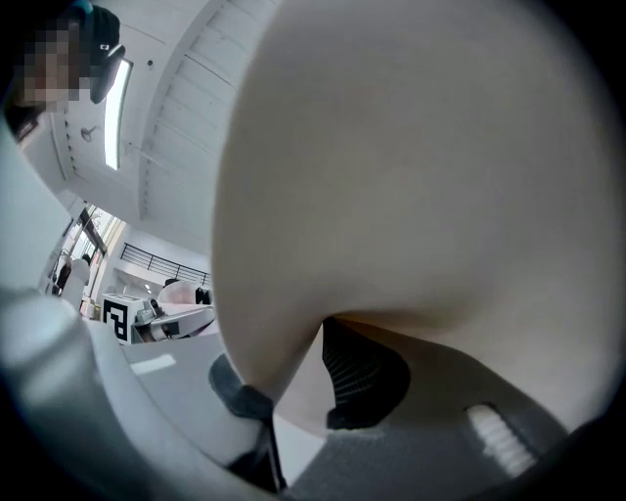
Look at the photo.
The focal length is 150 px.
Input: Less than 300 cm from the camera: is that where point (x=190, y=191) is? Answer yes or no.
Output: yes
